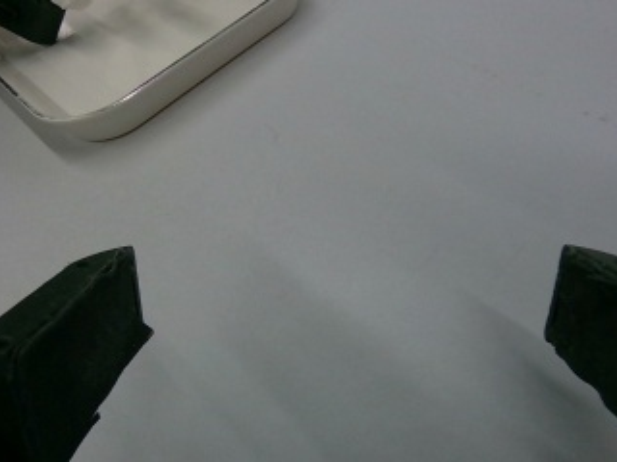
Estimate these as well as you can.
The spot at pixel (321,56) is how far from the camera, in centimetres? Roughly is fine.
~19 centimetres
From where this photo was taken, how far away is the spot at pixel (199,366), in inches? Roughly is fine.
~5 inches
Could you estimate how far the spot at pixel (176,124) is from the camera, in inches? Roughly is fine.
~7 inches
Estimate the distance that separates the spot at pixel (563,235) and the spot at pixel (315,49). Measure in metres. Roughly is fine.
~0.13 metres
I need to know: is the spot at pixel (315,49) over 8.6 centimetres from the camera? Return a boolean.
true
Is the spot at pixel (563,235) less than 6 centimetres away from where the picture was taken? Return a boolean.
false
